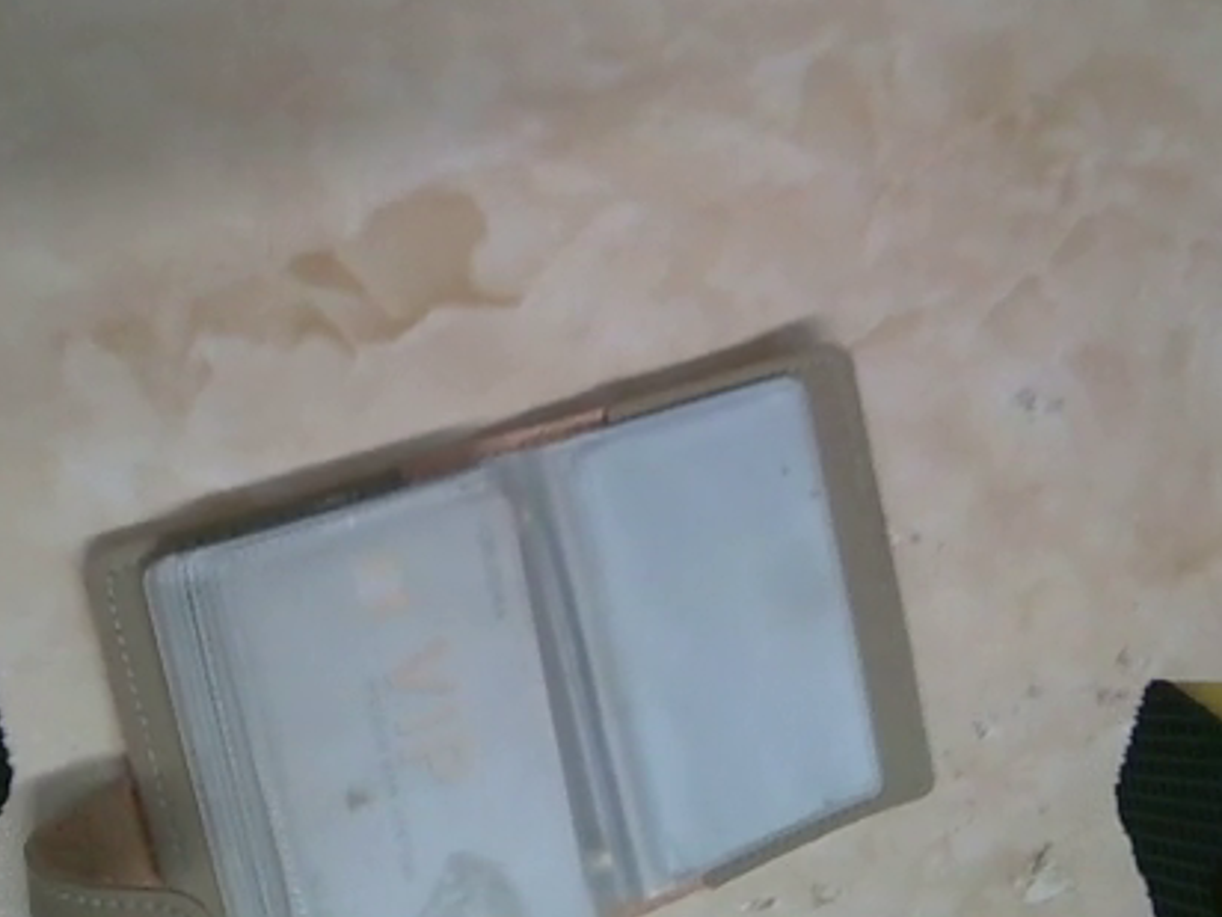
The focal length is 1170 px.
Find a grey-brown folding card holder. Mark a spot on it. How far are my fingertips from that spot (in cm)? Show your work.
Where the fingertips would meet: at (565, 732), depth ≈ 9.4 cm
Grey-brown folding card holder: at (467, 695), depth ≈ 21.9 cm
Forward = object depth - fingertip depth = 21.9 - 9.4 = 12.5 cm
Right of the fingertips ≈ -1.7 cm
Down from the fingertips ≈ 3.9 cm
Straight-line distance = √(forward² + right² + down²) = √(12.5² + (-1.7)² + 3.9²) = 13.2 cm
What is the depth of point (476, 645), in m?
0.220
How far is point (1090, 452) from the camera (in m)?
0.288
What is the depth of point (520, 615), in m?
0.224
